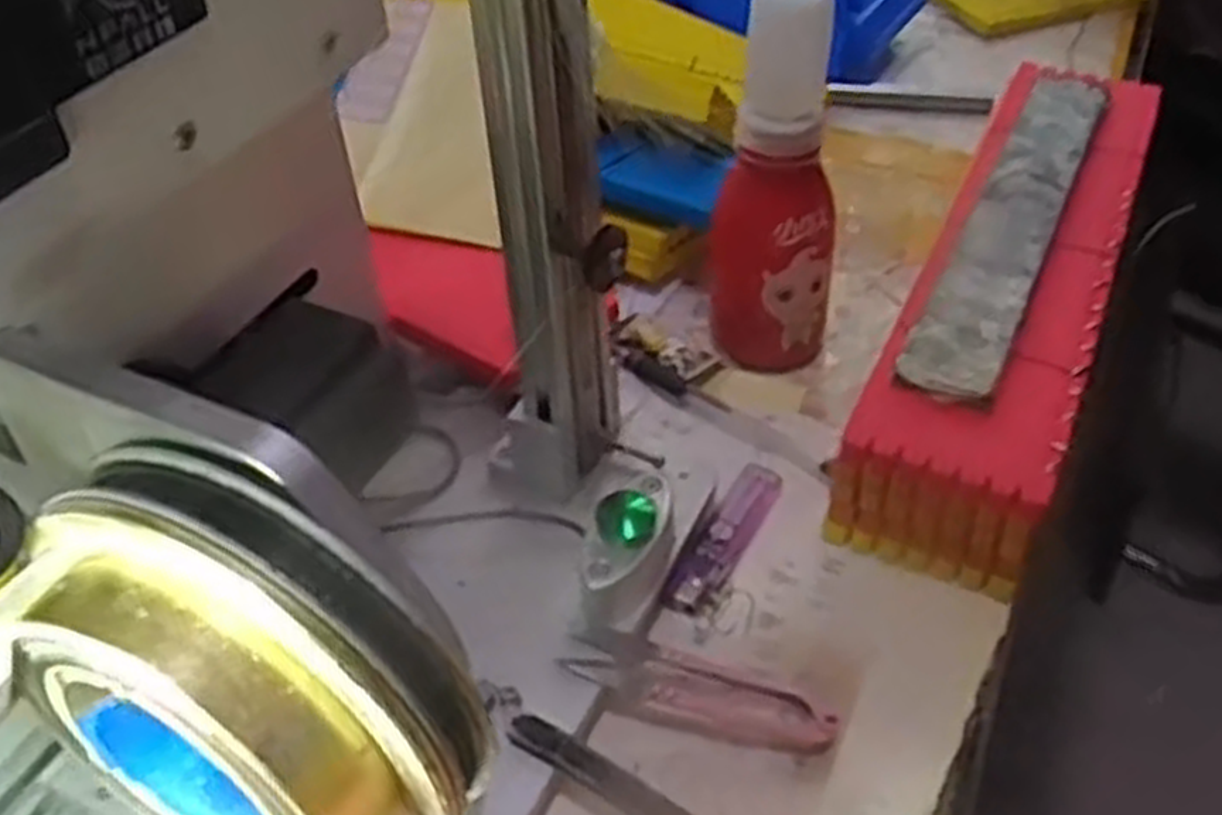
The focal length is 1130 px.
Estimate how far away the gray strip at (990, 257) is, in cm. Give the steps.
Edge pixels: (1084, 77), (937, 398)
Real span ≈ 17.3 cm
Apparent span = sqrt((1084 - 937)^2 + (398 - 77)^2) = 353 px
Distance from the camera = focal length * real span / apparent span = 1130 * 17.3 / 353 = 55.4 cm
